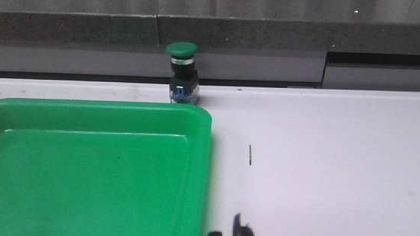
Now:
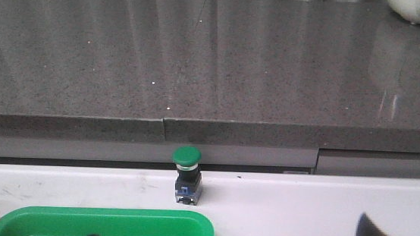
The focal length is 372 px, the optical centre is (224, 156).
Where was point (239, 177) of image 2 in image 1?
[239, 90]
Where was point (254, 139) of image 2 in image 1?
[256, 41]
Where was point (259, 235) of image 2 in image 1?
[261, 133]
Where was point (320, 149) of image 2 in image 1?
[327, 55]
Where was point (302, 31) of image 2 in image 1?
out of view
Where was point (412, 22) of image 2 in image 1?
out of view
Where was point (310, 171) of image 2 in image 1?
[316, 86]
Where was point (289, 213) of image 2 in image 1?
[294, 117]
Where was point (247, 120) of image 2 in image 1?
[248, 18]
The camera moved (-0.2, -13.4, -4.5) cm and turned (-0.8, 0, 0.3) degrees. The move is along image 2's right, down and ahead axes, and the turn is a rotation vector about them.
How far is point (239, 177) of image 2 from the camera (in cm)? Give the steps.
Match in image 1: (239, 90)
Lens distortion: small
With the camera's turn undone = (239, 90) rotated by (0.8, 0, -0.3) degrees = (239, 85)
Parallax in y = 85 − 177 = -92 px
Pixels from centre = 85 − 156 = -71 px
Depth = (focal length × move down − pixels from centre × move ahead) / parallax = (372 × (-13.4) − (-71) × (-4.5)) / (-92) = (-4984.8 − 319.5) / (-92) = -5304.3 / (-92) = 57.7 cm
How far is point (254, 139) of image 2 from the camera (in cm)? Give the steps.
Match in image 1: (256, 41)
Lens distortion: small
With the camera's turn undone = (256, 41) rotated by (0.8, 0, -0.3) degrees = (256, 35)
Parallax in y = 35 − 139 = -104 px
Pixels from centre = 35 − 156 = -121 px
Depth = (focal length × move down − pixels from centre × move ahead) / parallax = (372 × (-13.4) − (-121) × (-4.5)) / (-104) = (-4984.8 − 544.5) / (-104) = -5529.3 / (-104) = 53.2 cm
